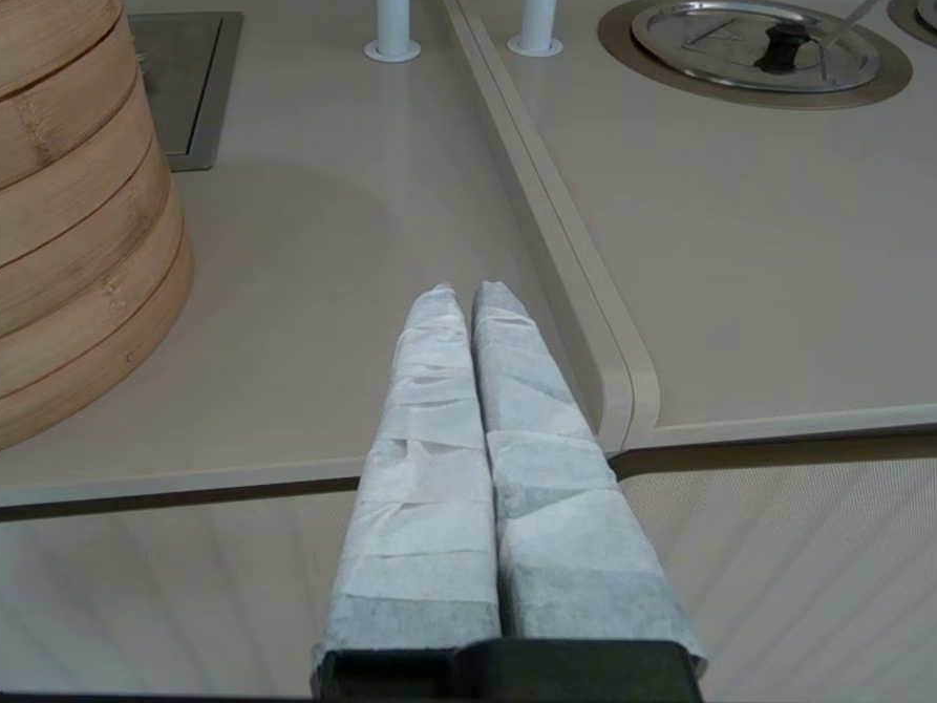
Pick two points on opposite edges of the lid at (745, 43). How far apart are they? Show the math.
Actual size ~ 18.2 cm
Edge pixels: (633, 30), (878, 59)
Size in the image = sqrt((878 - 633)**2 + (59 - 30)**2) = 247 px
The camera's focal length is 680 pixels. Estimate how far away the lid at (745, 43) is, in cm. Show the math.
Depth = focal length * actual size / size in the image = 680 * 18.2 / 247 = 50.1 cm
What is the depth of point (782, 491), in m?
0.282
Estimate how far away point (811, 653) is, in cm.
41.0
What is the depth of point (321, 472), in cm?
28.2
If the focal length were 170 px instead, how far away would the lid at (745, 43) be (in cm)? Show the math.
Depth = focal length * actual size / size in the image = 170 * 18.2 / 247 = 12.5 cm
